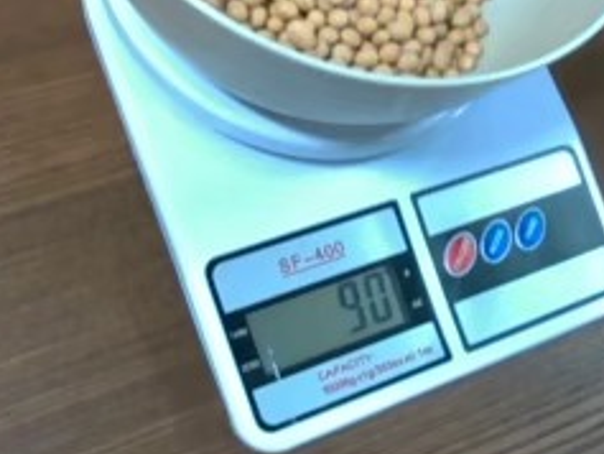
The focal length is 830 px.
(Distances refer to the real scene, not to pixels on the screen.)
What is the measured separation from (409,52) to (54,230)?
4.94 inches

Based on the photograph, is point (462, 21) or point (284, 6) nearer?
point (284, 6)

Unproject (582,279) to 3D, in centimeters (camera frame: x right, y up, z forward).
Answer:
(9.7, -1.8, 28.2)

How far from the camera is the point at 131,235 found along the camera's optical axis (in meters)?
0.271

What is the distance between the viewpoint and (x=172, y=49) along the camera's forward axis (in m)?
0.245

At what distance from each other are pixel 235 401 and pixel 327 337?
0.112 feet

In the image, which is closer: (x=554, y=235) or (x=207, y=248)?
(x=207, y=248)

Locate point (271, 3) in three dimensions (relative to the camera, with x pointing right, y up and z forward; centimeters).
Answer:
(-0.9, 6.6, 24.8)

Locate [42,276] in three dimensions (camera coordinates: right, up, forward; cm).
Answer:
(-8.1, -1.6, 26.1)

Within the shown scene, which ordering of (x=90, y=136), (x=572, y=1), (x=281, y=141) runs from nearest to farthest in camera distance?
(x=572, y=1) → (x=281, y=141) → (x=90, y=136)

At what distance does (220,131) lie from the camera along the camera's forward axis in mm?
259

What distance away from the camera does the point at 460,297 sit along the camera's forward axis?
0.270 metres

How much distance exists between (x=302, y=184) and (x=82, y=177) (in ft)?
0.237

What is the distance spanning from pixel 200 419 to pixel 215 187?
0.237ft

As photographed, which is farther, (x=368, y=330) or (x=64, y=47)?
(x=64, y=47)

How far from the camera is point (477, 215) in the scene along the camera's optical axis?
27.7 centimetres

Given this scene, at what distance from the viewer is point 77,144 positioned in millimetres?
277

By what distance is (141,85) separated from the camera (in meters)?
0.261

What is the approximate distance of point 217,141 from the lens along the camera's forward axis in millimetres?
261

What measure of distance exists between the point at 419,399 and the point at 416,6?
12.9cm

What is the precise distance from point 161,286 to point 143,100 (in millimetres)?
59

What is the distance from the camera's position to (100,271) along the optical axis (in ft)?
0.872

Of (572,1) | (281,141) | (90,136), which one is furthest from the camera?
(90,136)
